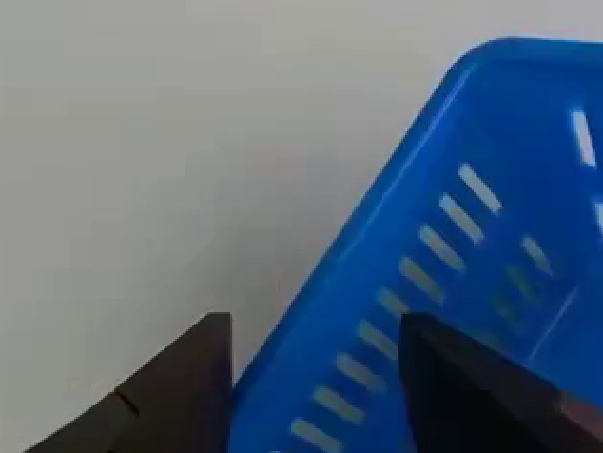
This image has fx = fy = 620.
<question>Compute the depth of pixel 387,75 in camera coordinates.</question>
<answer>14.2 centimeters</answer>
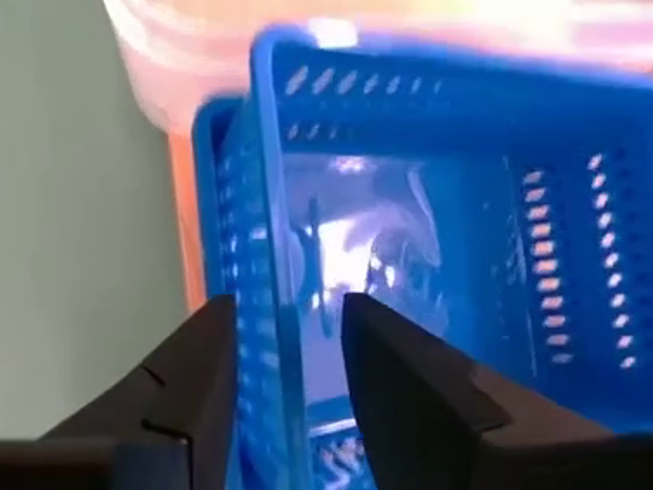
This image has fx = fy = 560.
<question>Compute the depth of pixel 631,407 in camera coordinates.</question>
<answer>21.0 centimeters</answer>
